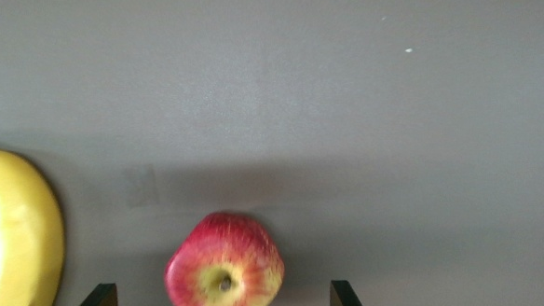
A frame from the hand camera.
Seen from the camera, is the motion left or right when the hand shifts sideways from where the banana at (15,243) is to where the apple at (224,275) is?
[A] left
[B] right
B
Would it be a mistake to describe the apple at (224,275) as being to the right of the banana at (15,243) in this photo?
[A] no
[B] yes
A
